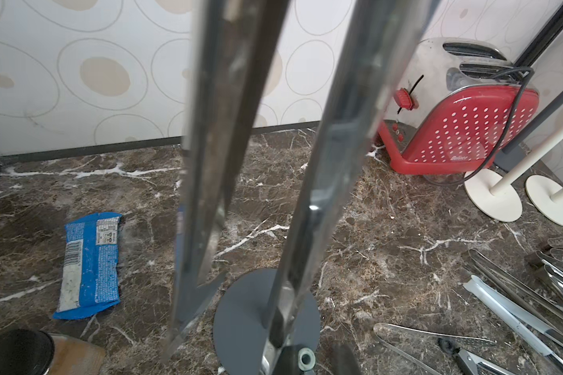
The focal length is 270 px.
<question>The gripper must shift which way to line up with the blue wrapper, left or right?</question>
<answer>left</answer>
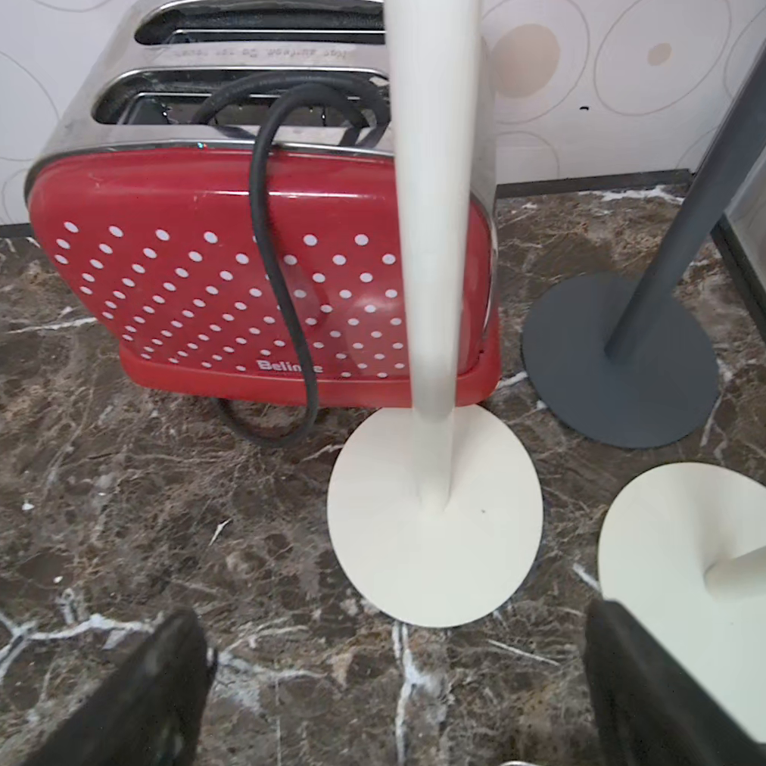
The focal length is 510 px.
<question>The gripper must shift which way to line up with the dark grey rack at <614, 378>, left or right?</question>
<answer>right</answer>
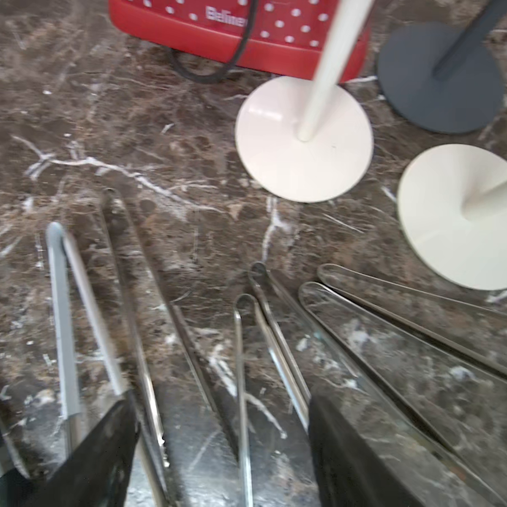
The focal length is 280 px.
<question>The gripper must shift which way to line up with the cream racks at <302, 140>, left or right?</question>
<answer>right</answer>
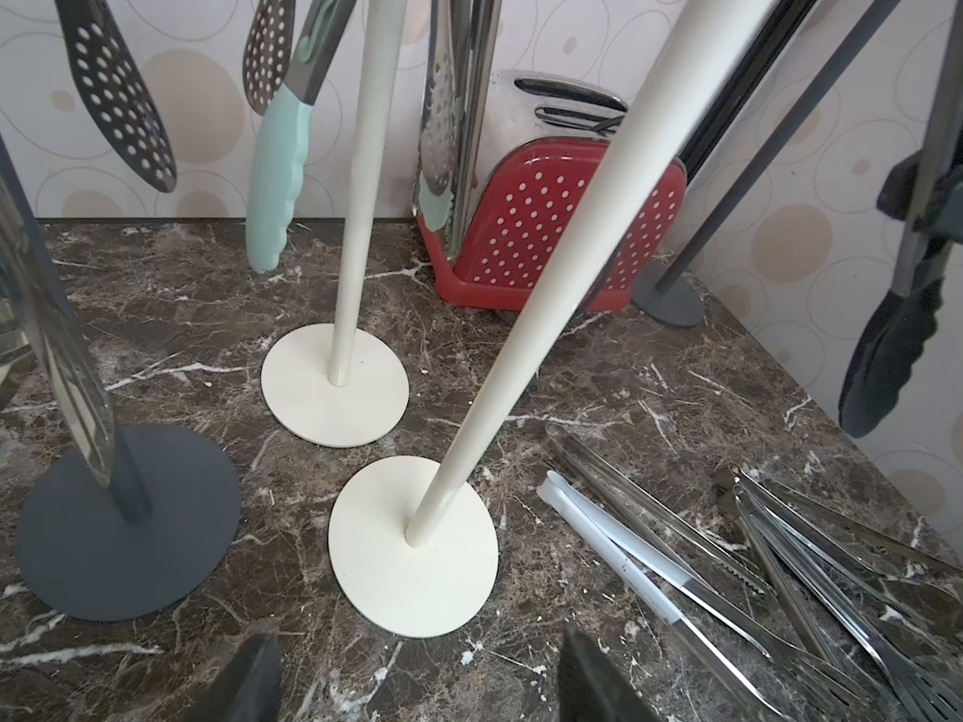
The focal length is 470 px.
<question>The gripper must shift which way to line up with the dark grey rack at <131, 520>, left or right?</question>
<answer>left</answer>
